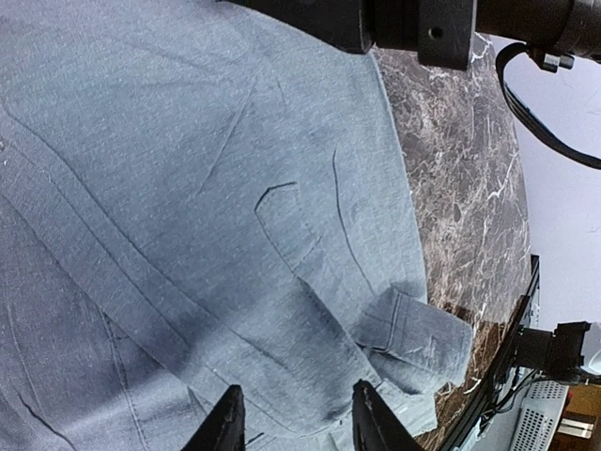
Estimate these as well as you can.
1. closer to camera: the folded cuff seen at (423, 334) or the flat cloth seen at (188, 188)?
the flat cloth
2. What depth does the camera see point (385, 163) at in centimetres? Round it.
around 17 centimetres
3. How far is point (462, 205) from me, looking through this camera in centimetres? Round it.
around 27 centimetres
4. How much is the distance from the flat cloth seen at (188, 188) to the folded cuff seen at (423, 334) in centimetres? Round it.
around 14 centimetres
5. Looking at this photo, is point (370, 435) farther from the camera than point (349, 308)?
no
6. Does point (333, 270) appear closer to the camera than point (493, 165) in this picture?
yes
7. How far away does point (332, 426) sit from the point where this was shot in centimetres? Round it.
around 13 centimetres
